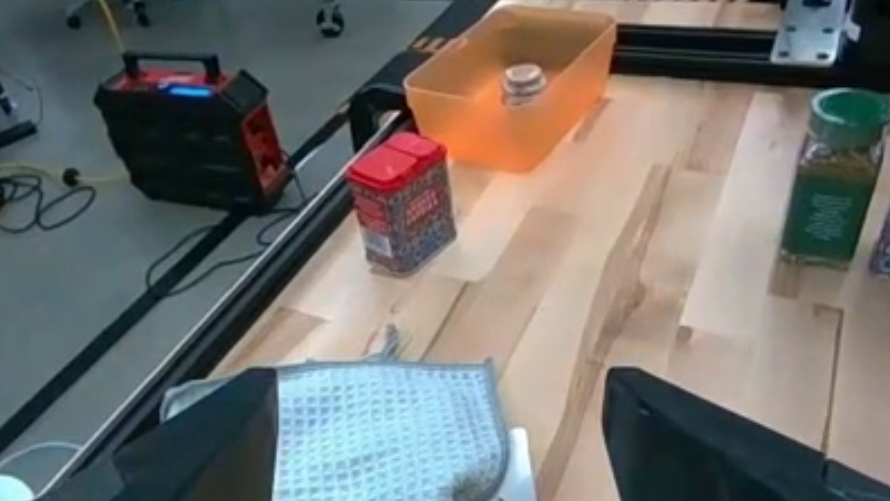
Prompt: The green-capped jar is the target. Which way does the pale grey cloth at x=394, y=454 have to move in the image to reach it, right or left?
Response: right

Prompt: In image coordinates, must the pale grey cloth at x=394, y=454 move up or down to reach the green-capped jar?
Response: up

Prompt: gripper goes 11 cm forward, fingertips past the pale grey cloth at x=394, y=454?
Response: no

